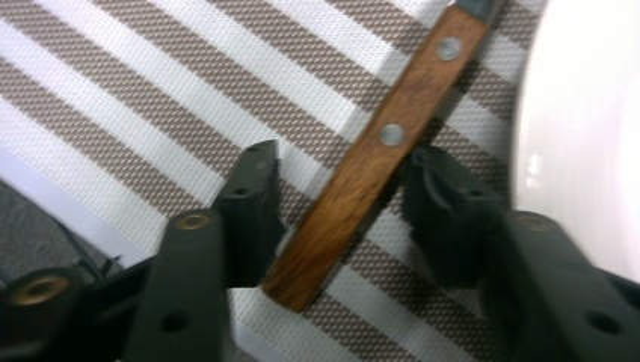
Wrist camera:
camera-to-striped placemat at 136,97 distance - 4.4 inches
the wooden handle at 378,151 distance from viewpoint - 3.7 inches
the spot at 18,97 depth estimate - 4.5 inches
range to the spot at 535,104 - 2.8 inches
camera distance the spot at 479,172 minus the spot at 136,272 - 1.6 inches
the spot at 544,119 compared to the spot at 292,110, nearer - the spot at 544,119
the spot at 21,89 depth (from camera) - 4.5 inches
measured distance the wooden handle at 378,151 to the striped placemat at 136,97 - 3.3 inches
